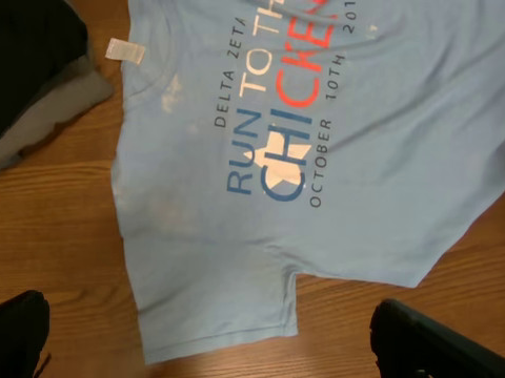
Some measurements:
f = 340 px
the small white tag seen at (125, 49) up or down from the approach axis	up
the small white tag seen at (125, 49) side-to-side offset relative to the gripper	left: 11.0 cm
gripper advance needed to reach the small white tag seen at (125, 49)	39.2 cm
